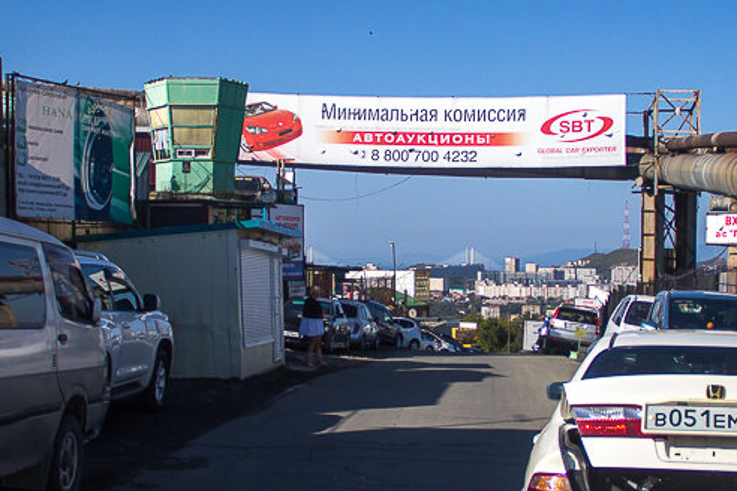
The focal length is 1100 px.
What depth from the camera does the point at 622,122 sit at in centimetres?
3755

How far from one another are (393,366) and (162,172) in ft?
26.6

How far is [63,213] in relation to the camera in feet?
71.0

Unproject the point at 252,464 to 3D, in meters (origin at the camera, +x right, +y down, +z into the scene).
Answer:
(-1.10, 2.09, 10.42)

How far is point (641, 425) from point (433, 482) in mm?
4804

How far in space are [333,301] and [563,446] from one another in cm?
2872

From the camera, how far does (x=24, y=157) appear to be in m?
20.8

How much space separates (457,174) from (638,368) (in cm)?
3393

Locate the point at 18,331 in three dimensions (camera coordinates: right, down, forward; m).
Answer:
(-2.38, 0.59, 7.52)

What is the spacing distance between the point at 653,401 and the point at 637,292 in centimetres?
2901

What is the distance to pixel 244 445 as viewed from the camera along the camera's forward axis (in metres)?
11.7

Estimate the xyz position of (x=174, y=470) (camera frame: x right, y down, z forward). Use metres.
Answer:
(-1.79, 2.08, 10.10)

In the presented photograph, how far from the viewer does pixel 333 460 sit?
10.7 metres

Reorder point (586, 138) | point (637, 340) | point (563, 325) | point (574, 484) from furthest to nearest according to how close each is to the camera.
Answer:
1. point (586, 138)
2. point (563, 325)
3. point (637, 340)
4. point (574, 484)

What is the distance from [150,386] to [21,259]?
6043 mm

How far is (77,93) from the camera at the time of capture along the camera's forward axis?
22.1m

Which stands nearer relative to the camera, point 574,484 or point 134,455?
point 574,484

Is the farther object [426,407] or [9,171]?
[9,171]

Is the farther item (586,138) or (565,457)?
(586,138)

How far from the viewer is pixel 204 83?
27.8 m

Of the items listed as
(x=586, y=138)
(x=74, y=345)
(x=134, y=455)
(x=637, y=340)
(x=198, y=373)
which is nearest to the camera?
(x=637, y=340)

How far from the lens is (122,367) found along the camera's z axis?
12377 millimetres

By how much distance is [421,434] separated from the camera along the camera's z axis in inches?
493
